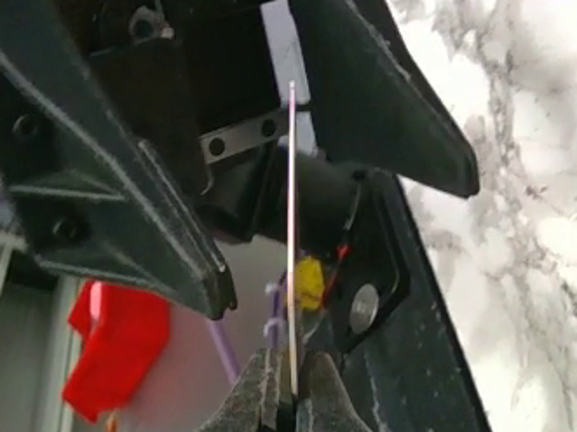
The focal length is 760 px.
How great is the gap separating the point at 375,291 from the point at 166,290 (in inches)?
10.94

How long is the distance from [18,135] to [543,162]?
24.6 cm

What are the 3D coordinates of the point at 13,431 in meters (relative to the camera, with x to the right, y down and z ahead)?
(-0.873, 0.686, 2.399)

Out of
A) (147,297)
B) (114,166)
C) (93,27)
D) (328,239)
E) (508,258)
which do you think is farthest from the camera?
(147,297)

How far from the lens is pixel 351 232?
490 mm

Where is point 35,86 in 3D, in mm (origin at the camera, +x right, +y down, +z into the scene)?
(-57, -29, 176)

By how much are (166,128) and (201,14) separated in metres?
0.035

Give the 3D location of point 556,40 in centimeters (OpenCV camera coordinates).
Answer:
(13.4, -8.7, 37.6)

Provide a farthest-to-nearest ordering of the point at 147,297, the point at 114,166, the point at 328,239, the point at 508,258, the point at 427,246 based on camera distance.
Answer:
the point at 147,297
the point at 328,239
the point at 427,246
the point at 508,258
the point at 114,166

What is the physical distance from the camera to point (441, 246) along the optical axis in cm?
41.1

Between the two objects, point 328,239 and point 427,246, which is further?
point 328,239

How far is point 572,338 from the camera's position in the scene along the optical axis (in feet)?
0.988

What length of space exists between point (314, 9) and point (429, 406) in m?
0.225

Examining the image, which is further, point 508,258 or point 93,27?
point 508,258

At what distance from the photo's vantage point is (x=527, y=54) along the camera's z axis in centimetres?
39.5

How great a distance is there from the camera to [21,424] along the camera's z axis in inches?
95.38

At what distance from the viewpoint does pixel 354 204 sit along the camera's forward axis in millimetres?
489

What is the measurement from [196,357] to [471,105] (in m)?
0.401

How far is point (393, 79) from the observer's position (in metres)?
0.207

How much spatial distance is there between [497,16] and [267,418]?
1.248 ft

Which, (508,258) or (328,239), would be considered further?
(328,239)

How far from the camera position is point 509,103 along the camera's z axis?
394 mm

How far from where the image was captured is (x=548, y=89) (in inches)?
14.52
